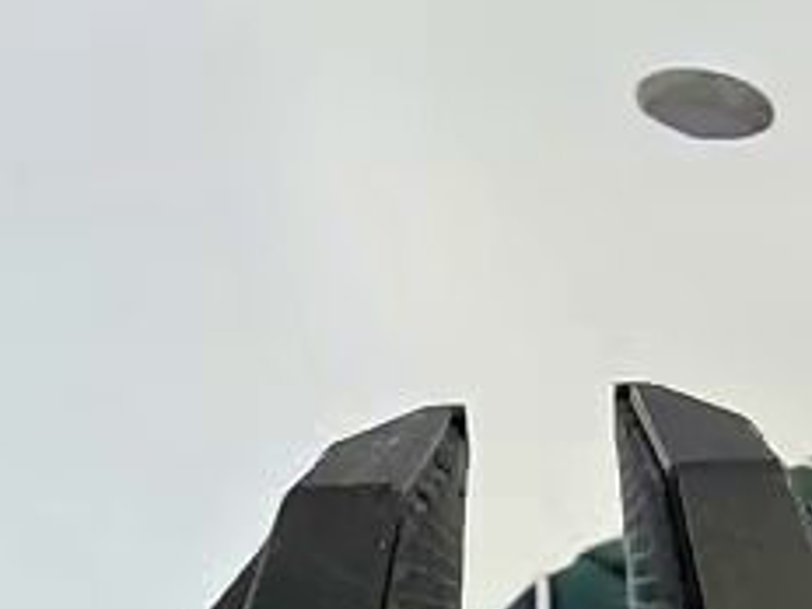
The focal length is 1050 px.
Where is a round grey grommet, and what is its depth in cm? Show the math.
Position in the image: (701, 103)
Edges: (634, 97), (773, 109)
Size in pixels = √((773 - 634)² + (109 - 97)²) = 140 px
Actual size ≈ 5.4 cm
Distance = focal length × actual size / size in pixels = 1050 × 5.4 / 140 = 40.5 cm
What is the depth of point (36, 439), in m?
0.260
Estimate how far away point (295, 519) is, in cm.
7.3
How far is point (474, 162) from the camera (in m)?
0.367
